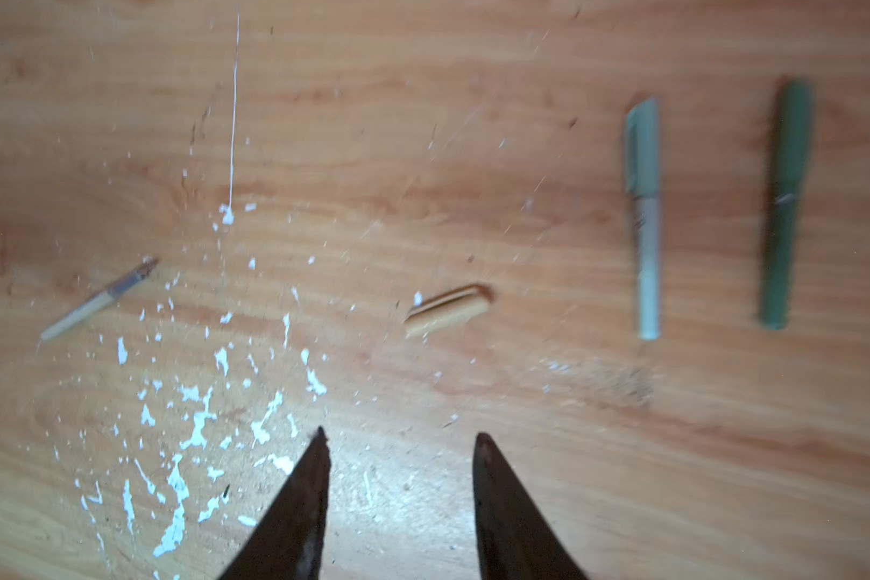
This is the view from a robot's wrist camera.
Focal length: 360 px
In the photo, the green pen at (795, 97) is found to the right of the gripper.
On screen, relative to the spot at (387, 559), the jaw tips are higher.
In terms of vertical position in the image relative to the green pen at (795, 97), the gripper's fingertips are further down.
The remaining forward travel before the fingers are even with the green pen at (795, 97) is 6 in.
